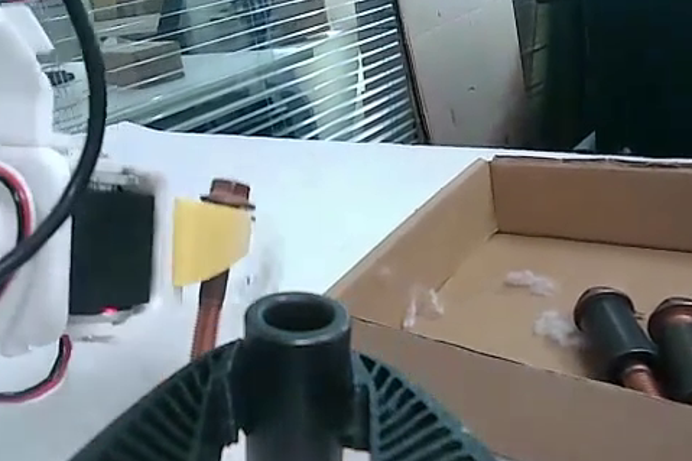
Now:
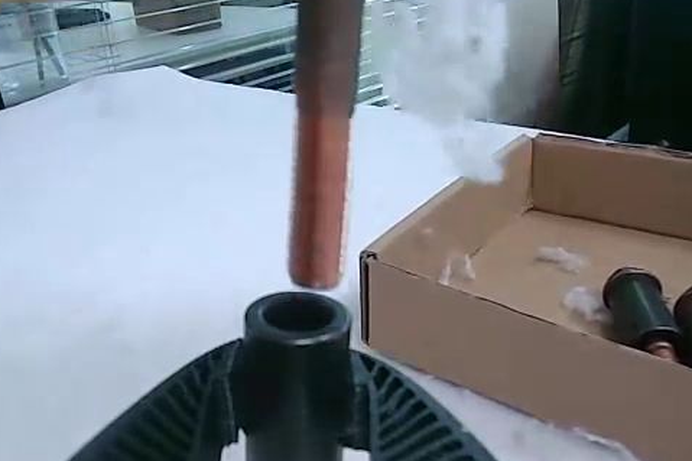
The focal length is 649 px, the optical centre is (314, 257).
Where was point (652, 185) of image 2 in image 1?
[614, 197]
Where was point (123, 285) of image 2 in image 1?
[81, 358]
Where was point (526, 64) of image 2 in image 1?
[490, 81]
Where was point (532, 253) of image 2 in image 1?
[500, 280]
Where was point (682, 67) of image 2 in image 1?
[638, 70]
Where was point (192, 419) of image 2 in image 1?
on the gripper
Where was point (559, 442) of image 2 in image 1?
out of view
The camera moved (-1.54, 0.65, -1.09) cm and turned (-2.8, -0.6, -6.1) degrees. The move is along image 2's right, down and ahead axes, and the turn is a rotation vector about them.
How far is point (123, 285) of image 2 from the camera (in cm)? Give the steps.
Match in image 1: (81, 358)
Lens distortion: small
Without the rotation = (81, 358) rotated by (2.8, 0.6, 6.1) degrees = (82, 301)
Parallax in x = 82 - 123 = -41 px
Pixels from centre = 82 - 314 = -232 px
Depth = (focal length × move right - pixels from centre × move ahead) / parallax = (649 × (-1.54) - (-232) × (-1.09)) / (-41) = (-999.46 - 252.88) / (-41) = -1252.34 / (-41) = 30.5 cm
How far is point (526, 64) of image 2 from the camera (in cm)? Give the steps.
Match in image 1: (490, 81)
Lens distortion: small
Without the rotation = (490, 81) rotated by (2.8, 0.6, 6.1) degrees = (520, 66)
Parallax in x = 520 - 526 = -6 px, too small to triangulate
Depth ≈ 137.8 cm
